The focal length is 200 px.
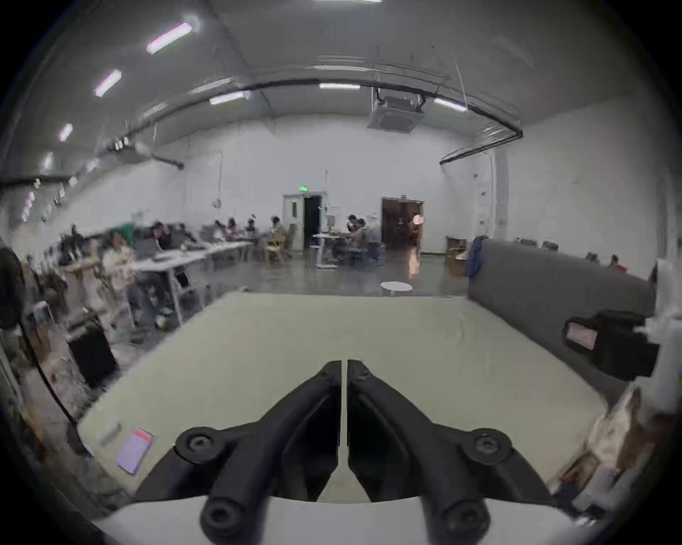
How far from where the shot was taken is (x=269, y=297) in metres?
1.433

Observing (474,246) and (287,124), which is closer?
(474,246)

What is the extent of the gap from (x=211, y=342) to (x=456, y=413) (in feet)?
3.404

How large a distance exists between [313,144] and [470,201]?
652.4 centimetres

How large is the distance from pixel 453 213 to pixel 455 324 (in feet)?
24.808

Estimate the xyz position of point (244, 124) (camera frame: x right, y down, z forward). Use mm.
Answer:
(-3747, -5799, 5871)

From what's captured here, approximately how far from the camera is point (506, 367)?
62.9 centimetres

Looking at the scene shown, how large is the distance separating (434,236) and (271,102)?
7.685m

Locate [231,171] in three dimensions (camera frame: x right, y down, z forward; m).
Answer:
(-4.168, -3.868, 6.316)

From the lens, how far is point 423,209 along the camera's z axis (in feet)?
22.986

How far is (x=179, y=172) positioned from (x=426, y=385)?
10.213 metres

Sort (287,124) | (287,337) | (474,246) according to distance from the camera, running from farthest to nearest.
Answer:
(287,124) → (474,246) → (287,337)

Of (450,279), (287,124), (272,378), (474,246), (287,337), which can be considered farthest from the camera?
(287,124)

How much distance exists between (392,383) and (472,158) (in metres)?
9.472

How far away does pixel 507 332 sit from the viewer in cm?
89.9

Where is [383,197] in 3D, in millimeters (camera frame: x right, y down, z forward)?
(1522, -2724, 6854)

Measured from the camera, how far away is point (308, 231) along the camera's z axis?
7050 mm

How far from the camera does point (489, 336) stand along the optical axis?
893 mm

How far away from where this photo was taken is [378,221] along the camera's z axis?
6.983m

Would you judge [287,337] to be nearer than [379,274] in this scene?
Yes

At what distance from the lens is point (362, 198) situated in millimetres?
6832

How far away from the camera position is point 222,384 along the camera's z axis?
562mm

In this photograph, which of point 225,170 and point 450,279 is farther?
point 225,170
